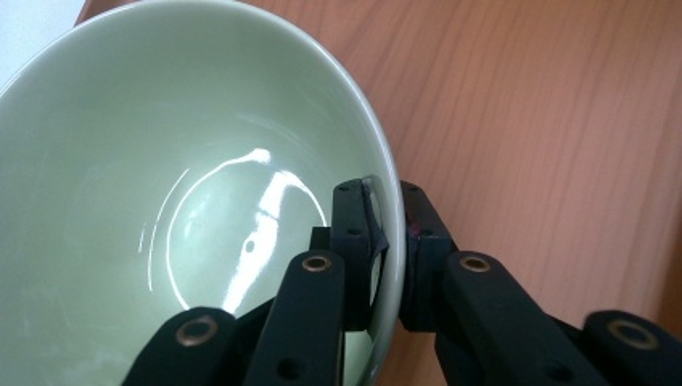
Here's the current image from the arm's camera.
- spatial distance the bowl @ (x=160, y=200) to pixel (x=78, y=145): 4.1 cm.
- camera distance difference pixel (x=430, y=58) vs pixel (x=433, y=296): 6.7 cm.
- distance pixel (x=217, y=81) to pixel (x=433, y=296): 9.2 cm.
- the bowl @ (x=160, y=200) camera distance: 14.7 cm.
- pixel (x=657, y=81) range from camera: 12.4 cm.
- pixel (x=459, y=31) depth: 14.2 cm.
